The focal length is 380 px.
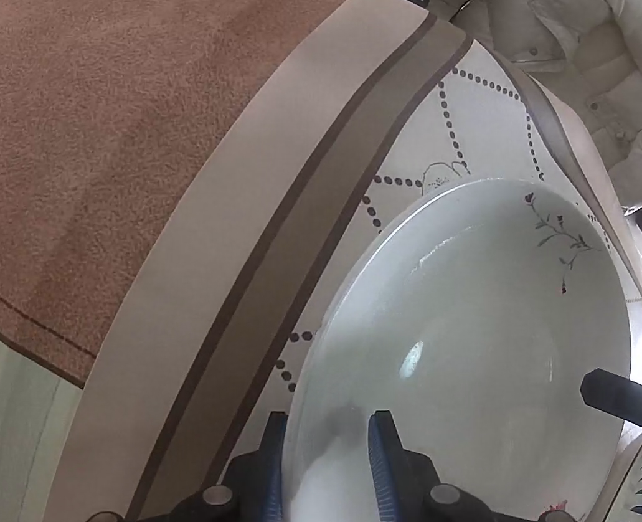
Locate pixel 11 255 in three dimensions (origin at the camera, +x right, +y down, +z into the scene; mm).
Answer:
(-100, -7, 95)

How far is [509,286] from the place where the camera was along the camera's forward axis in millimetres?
153

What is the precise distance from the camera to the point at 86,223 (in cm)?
10.5

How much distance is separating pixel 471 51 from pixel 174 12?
135 mm

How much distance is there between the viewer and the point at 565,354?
0.168 m

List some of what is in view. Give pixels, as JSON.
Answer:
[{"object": "pale padded jacket", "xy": [631, 67]}]

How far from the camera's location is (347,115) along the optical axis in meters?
0.144

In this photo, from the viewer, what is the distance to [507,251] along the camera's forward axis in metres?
0.144

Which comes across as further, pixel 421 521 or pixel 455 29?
pixel 455 29

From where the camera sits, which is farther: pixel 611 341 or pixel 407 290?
pixel 611 341

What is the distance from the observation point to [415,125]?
15.6cm

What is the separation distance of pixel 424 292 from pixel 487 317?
40mm

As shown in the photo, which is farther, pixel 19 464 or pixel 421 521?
pixel 19 464

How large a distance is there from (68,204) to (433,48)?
16.0 centimetres

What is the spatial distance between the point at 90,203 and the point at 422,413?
14.1cm

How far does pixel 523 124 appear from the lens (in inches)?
7.26

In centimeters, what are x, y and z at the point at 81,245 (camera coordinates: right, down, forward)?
(-7.6, -0.8, 10.4)

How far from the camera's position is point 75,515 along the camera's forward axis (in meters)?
0.090
